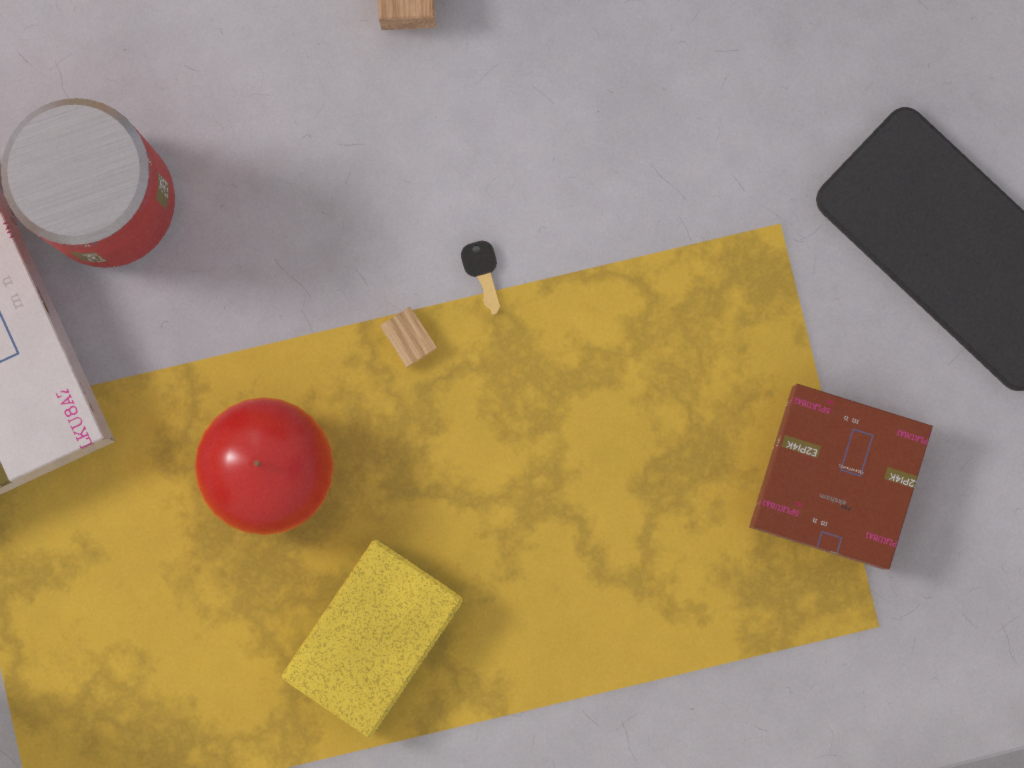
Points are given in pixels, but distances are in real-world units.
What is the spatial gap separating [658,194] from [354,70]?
17.8 cm

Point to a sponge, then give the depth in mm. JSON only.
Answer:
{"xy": [372, 638], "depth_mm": 1371}

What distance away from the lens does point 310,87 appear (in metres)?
1.420

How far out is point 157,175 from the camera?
52.87 inches

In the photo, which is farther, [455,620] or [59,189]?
[455,620]

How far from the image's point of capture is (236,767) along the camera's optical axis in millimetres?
1394

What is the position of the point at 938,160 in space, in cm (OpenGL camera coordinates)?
(22.9, 12.0, -140.8)

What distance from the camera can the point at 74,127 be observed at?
1.307m

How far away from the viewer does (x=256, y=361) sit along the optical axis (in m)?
1.409

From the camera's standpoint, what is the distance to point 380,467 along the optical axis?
1405 mm

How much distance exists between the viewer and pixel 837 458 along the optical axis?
1377mm

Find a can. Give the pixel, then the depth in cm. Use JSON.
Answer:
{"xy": [87, 183], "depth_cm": 130.6}

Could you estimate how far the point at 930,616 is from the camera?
140.0 centimetres

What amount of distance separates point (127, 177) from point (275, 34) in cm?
15.8

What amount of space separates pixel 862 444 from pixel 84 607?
42.3 cm

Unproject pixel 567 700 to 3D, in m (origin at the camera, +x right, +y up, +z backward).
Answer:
(0.030, -0.169, -1.396)

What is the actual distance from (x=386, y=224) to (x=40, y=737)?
331 mm
